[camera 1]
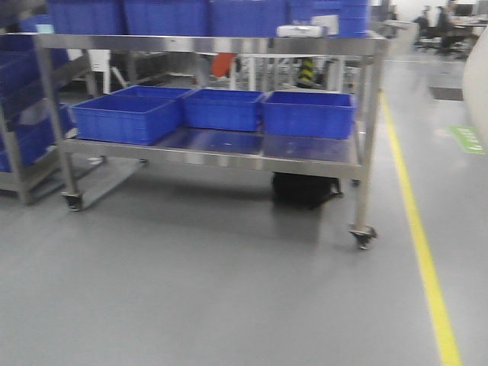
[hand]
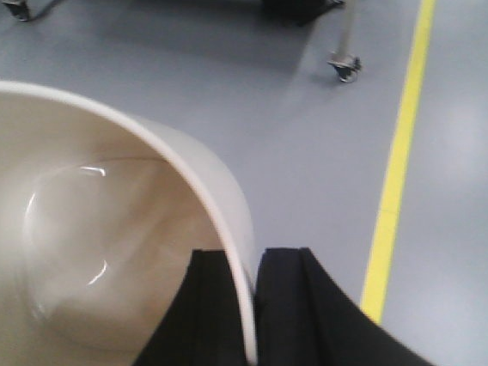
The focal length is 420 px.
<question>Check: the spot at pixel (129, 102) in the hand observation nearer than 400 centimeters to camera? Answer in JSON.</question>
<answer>{"result": true}</answer>
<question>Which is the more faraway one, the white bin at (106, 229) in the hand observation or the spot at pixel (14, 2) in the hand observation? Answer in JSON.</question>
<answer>{"result": "spot at pixel (14, 2) in the hand observation"}</answer>
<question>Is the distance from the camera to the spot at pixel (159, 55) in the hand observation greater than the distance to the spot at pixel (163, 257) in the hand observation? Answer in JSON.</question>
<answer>{"result": true}</answer>
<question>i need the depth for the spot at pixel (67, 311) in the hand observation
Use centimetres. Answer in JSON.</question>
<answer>{"result_cm": 19.5}</answer>
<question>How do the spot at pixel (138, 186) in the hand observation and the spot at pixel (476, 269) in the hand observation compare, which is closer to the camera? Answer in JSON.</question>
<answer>{"result": "spot at pixel (138, 186) in the hand observation"}</answer>
